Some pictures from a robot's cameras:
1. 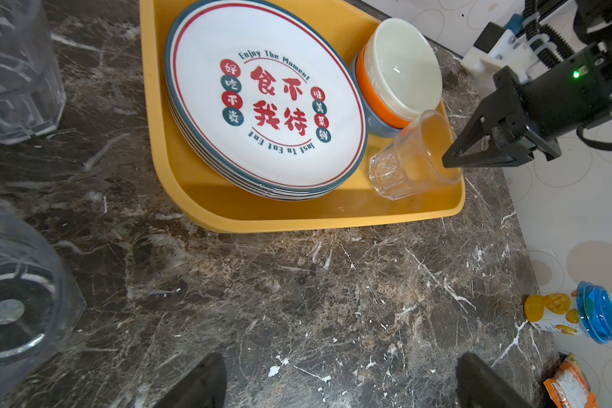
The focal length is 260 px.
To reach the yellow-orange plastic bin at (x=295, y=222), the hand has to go left.
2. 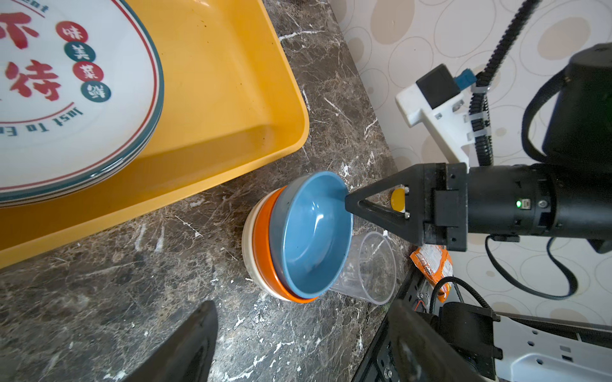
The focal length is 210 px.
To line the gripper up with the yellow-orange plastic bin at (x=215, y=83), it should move 11 centimetres to the left and 8 centimetres up.
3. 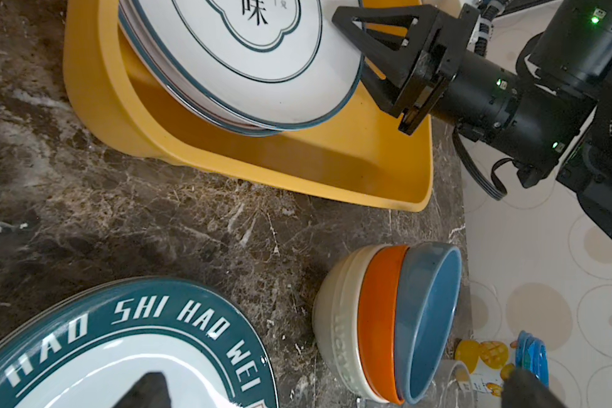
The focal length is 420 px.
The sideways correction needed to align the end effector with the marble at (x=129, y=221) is 11 centimetres to the left.
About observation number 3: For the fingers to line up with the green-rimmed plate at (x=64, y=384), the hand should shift 12 centimetres to the left.
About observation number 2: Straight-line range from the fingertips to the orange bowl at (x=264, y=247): 10 centimetres.
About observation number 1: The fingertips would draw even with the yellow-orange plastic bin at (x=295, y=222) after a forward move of 12 centimetres.
